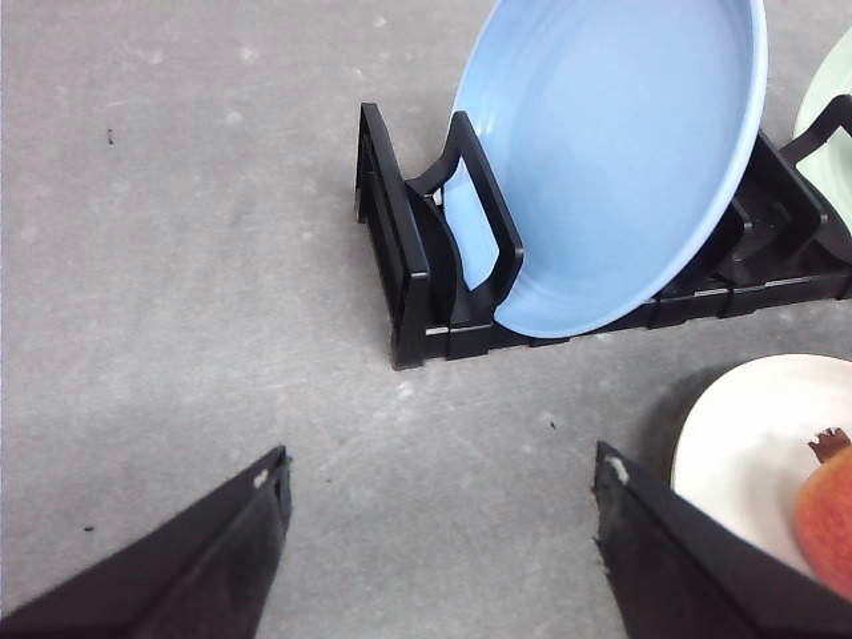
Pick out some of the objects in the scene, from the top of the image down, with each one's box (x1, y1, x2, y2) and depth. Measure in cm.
- light blue plate: [443, 0, 767, 338], 29.9 cm
- black dish rack: [355, 96, 852, 369], 36.6 cm
- white plate: [671, 355, 852, 578], 32.0 cm

